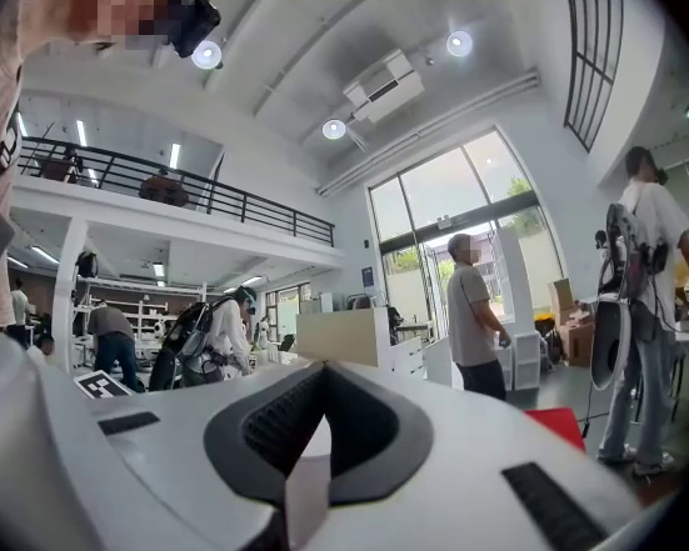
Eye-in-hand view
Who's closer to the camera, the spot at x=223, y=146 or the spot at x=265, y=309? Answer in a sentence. The spot at x=223, y=146 is closer to the camera.
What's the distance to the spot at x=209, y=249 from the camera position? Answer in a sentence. The depth is 2.76 m.
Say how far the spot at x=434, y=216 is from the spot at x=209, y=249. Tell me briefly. Around 4.12 m.
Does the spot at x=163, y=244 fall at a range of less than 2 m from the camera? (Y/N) N
